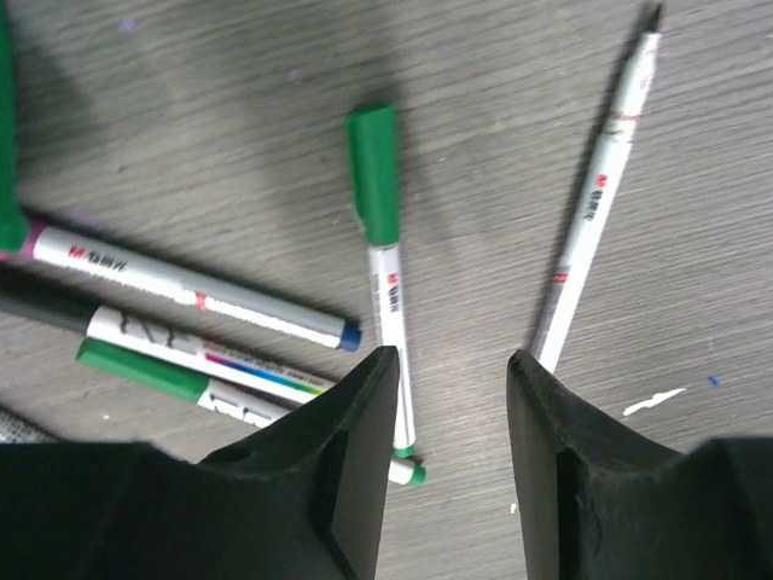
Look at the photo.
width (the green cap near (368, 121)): 1.4 centimeters
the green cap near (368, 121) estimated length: 4.1 centimeters
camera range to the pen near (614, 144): 15.9 centimeters
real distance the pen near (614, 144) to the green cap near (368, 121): 7.4 centimeters
